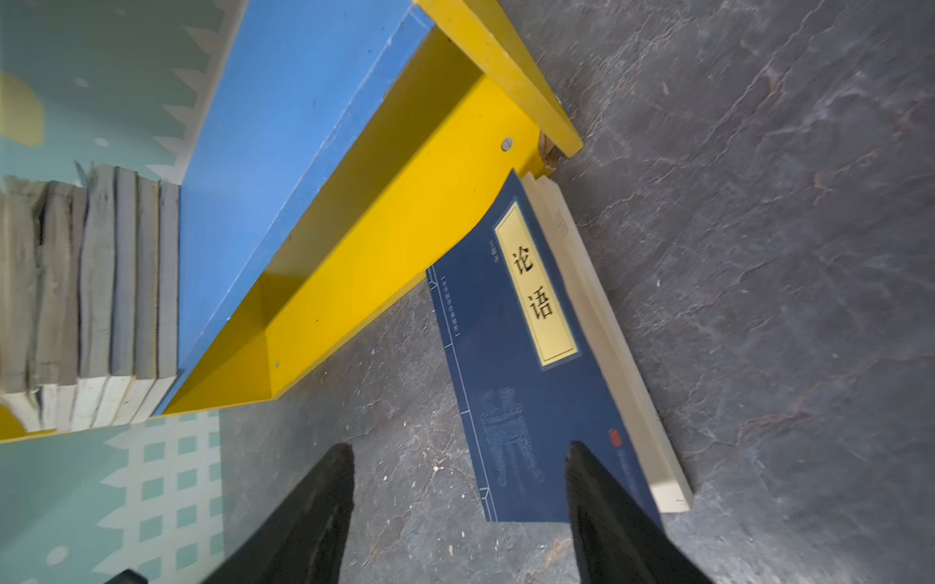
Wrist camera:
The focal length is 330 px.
<question>is the navy book at 531,386 sitting to the left of the fingers?
(A) No
(B) Yes</question>
<answer>A</answer>
<question>From the gripper, is the yellow label at 550,331 toward the left or right edge of the image?
(A) right
(B) left</question>
<answer>A</answer>
<question>Moving forward 4 centimetres, would the gripper's fingertips go farther than the navy book at 531,386?
(A) Yes
(B) No</question>
<answer>B</answer>
